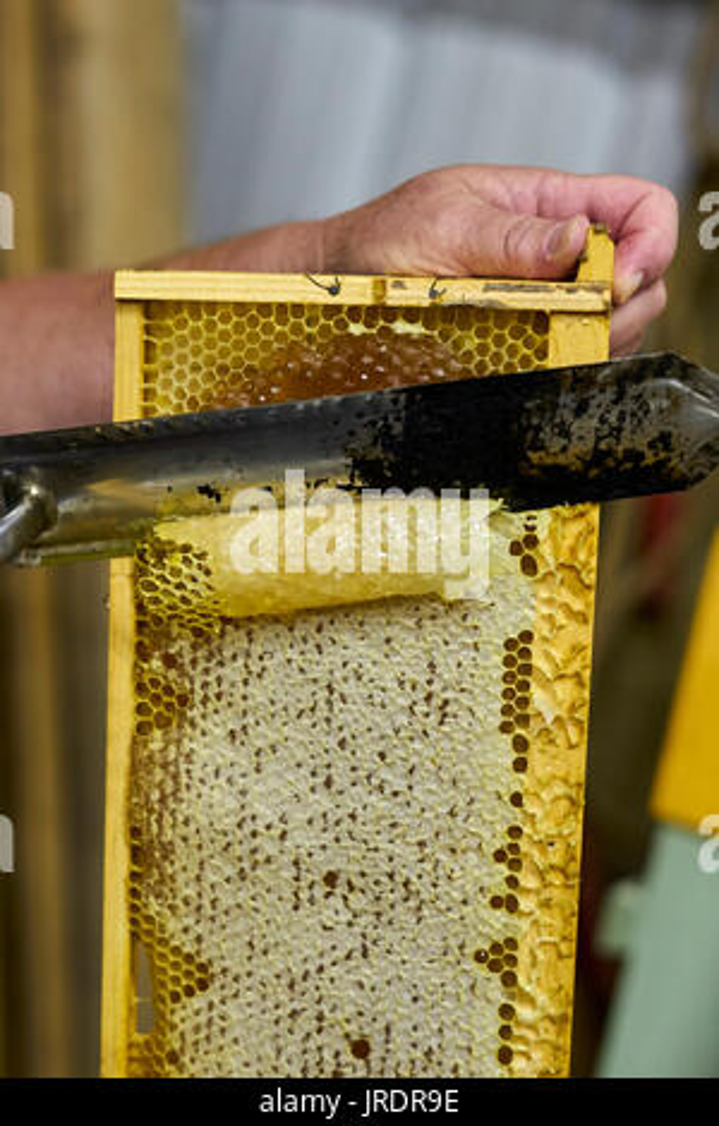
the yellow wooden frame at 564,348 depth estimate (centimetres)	45
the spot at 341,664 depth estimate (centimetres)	47
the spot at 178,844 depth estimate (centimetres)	49
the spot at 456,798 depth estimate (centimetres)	48
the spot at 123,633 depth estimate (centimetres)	47
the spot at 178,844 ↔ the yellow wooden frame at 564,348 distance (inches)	8
